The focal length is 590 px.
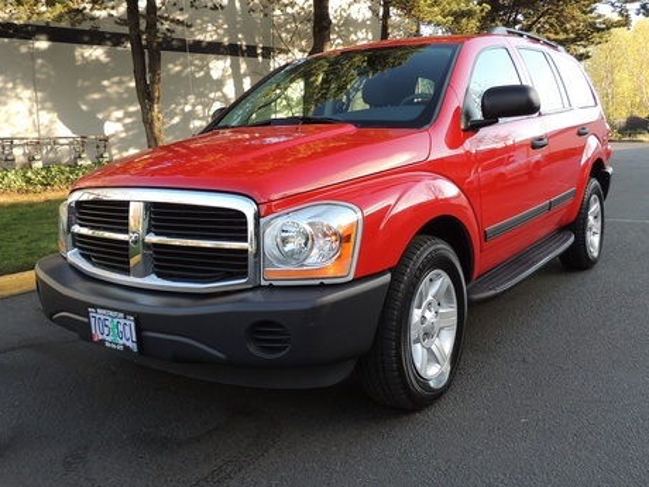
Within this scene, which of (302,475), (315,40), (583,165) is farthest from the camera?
(315,40)

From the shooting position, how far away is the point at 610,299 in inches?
186

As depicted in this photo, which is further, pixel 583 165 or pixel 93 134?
pixel 93 134

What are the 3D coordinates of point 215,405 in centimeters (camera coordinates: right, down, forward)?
(-58, 86, 315)

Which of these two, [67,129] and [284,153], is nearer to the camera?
[284,153]

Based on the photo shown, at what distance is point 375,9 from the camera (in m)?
19.6

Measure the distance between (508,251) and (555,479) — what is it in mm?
1796

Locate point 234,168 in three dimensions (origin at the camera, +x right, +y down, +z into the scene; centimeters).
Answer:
(-41, -34, 264)

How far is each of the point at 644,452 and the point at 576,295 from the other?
7.79 ft

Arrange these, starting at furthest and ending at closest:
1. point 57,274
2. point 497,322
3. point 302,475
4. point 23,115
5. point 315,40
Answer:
point 315,40 > point 23,115 > point 497,322 > point 57,274 > point 302,475

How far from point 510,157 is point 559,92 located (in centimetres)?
155

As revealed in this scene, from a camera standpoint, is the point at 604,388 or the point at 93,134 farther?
the point at 93,134

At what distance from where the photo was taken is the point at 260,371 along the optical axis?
2530mm

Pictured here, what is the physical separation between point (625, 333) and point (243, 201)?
2942mm

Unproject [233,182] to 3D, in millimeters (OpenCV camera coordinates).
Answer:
(-390, -261, 2502)

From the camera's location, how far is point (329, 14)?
58.3ft

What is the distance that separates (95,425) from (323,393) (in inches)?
46.3

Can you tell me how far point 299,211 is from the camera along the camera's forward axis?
2.47m

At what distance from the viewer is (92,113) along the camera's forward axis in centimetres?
1416

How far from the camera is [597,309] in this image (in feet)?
14.8

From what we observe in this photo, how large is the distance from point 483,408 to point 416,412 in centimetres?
36

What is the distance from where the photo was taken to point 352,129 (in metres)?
3.21

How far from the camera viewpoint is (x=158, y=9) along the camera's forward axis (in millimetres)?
13715
